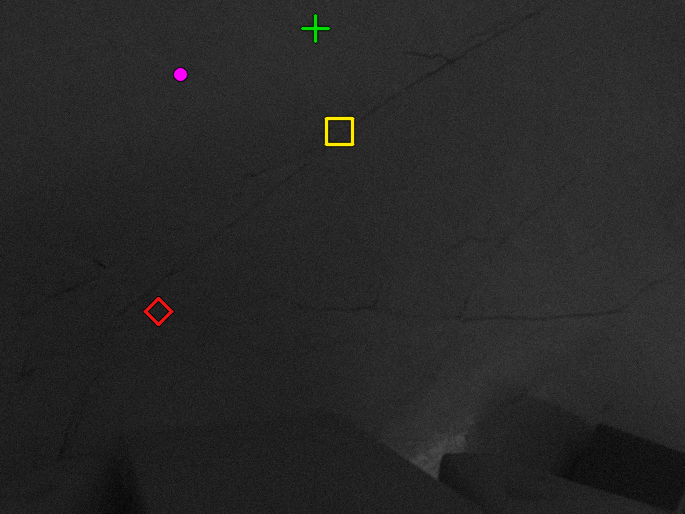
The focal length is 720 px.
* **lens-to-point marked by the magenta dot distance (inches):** 3.8
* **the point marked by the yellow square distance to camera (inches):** 4.2
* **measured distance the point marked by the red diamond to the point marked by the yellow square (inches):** 1.4
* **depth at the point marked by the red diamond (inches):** 3.8
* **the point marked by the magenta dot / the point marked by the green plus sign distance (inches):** 0.8
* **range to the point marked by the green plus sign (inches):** 4.1
